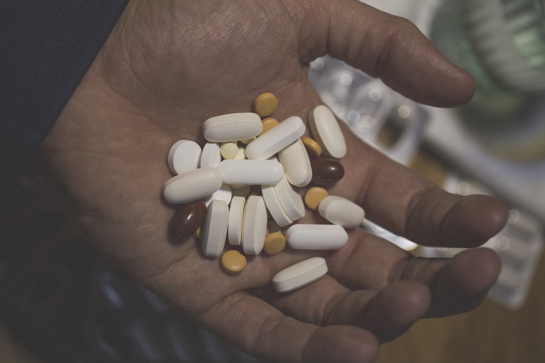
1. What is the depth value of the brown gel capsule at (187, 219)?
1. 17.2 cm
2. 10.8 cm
1. 17.2 cm
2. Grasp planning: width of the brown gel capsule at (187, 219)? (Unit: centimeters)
0.8 cm
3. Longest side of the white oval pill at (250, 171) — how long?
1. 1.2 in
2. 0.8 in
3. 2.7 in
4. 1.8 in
2. 0.8 in
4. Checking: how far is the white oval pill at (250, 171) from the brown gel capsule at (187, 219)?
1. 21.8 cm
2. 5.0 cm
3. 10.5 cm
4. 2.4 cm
4. 2.4 cm
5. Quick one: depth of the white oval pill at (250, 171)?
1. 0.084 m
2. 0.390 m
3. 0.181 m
3. 0.181 m
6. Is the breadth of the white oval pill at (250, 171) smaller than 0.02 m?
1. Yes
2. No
1. Yes
